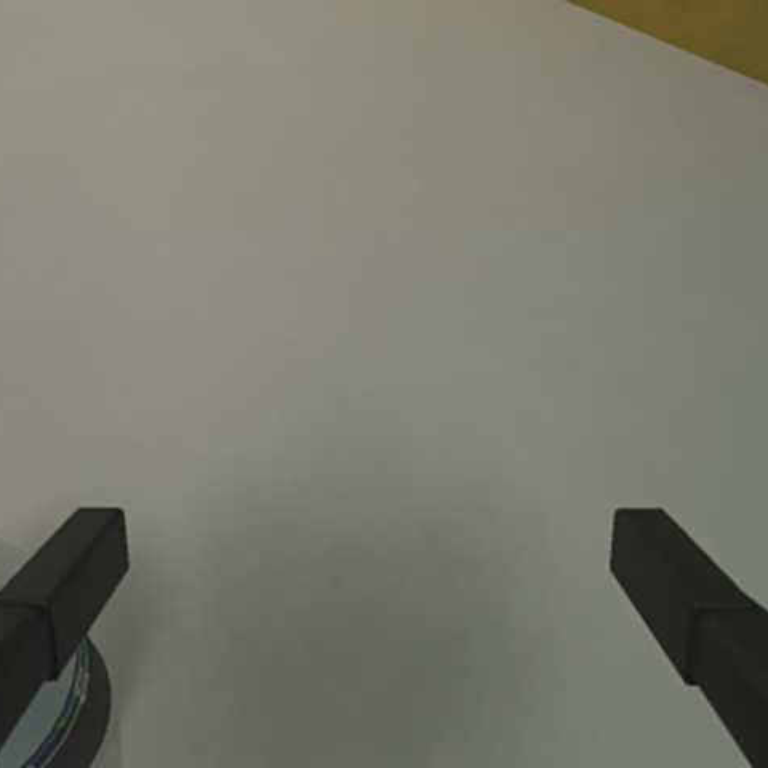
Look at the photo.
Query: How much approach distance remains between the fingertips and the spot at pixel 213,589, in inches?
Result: 6 inches forward.
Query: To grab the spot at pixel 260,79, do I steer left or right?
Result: My answer: left.
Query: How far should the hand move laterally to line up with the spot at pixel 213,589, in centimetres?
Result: Close to 6 centimetres left.
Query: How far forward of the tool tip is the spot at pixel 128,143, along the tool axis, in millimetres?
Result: 320 millimetres along the approach axis.
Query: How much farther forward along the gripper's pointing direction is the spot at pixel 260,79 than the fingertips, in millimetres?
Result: Close to 381 millimetres.
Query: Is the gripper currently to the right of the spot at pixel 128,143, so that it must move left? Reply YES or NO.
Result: YES.
